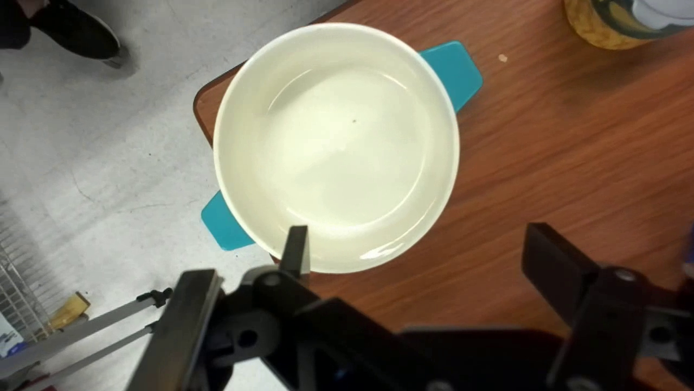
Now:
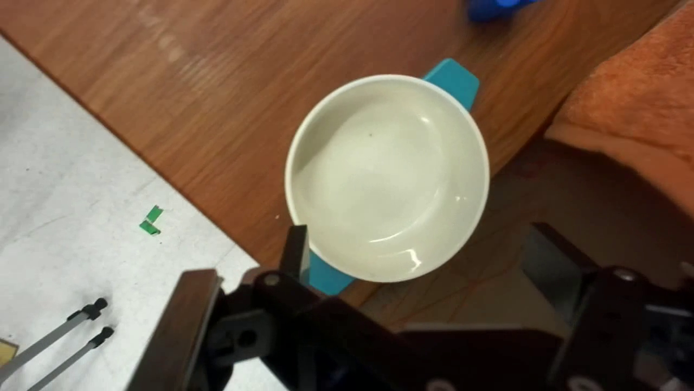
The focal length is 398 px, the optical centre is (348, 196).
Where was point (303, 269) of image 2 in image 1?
on the gripper
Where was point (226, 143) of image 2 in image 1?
[373, 298]
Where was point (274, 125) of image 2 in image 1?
[426, 296]
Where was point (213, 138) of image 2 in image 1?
[362, 290]
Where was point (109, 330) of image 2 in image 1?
hidden
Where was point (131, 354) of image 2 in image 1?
hidden
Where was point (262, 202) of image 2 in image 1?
hidden
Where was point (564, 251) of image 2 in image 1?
on the gripper
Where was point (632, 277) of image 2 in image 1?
on the gripper
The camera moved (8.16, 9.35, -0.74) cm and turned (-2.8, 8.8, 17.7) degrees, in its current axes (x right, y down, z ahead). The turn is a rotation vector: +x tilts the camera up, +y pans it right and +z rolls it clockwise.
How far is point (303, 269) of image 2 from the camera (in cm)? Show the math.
In image 1: it moves with the camera, so can't triangulate
Depth ~ 13.2 cm
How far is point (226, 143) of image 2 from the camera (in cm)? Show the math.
In image 1: (373, 298)
Lens distortion: small
Corrected for the turn = (373, 298) rotated by (2.8, -8.8, -17.7) degrees = (339, 275)
Shift in y = 275 - 143 = 132 px
Pixels from centre = 275 - 196 = 79 px
Depth = (focal length * move down - pixels from centre * move ahead) / shift = (398 * 9.35 - 79 * (-0.74)) / 132 = (3721.3 - (-58.46)) / 132 = 3779.76 / 132 = 28.6 cm
